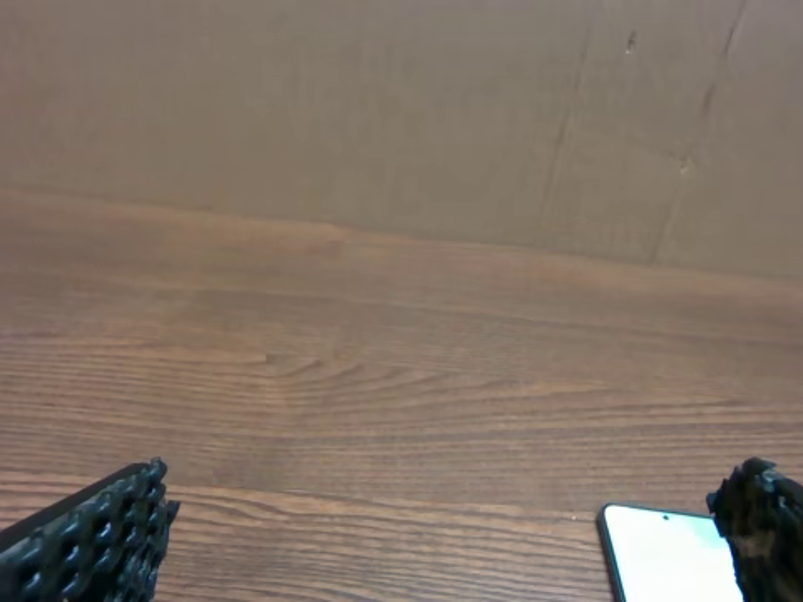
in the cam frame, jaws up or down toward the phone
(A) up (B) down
(B) down
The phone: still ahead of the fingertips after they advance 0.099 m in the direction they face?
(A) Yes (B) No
(A) Yes
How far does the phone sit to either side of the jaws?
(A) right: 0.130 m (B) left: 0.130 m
(A) right: 0.130 m
